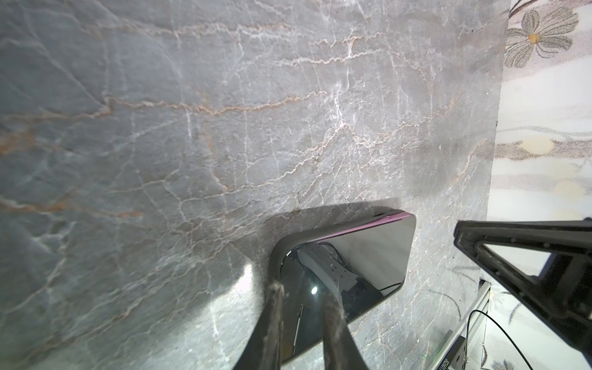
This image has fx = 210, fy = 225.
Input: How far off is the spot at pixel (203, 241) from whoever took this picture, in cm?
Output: 9cm.
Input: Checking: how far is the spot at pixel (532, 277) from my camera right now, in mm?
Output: 151mm.
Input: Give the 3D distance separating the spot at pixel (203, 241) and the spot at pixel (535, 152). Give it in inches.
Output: 25in.
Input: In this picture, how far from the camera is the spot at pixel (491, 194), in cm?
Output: 50cm.
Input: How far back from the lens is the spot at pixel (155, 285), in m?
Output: 0.09m.
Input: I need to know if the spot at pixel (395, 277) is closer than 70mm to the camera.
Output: Nope.
